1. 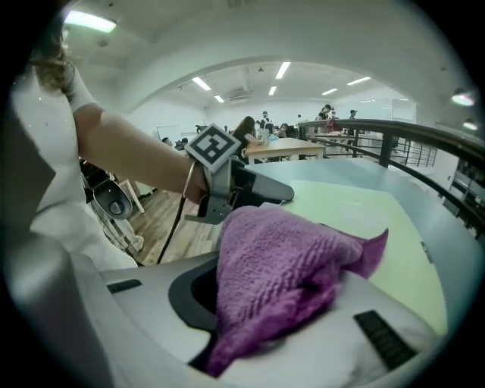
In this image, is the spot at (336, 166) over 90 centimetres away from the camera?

no

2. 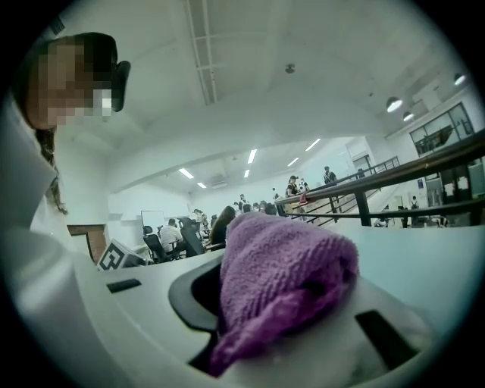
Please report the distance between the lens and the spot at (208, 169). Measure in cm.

435.8 centimetres

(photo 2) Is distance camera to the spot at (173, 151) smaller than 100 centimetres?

no

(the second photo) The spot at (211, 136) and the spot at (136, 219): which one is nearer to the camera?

the spot at (211, 136)

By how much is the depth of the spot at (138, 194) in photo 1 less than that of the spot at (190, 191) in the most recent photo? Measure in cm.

212.2 centimetres

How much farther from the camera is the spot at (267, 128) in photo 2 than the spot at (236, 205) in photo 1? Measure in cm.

201.1 centimetres

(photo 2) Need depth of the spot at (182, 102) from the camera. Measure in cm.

195.3 centimetres

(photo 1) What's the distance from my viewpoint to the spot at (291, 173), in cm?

45.1 centimetres

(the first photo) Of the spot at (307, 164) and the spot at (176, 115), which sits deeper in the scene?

the spot at (176, 115)

